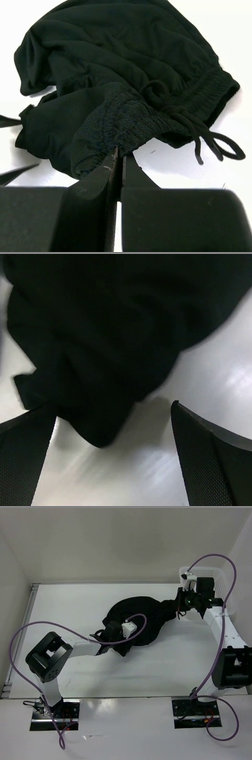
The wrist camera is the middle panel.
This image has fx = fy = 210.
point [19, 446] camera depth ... 95 millimetres
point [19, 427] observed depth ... 96 millimetres
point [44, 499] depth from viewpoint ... 159 millimetres
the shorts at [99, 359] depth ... 141 millimetres
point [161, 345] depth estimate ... 141 millimetres
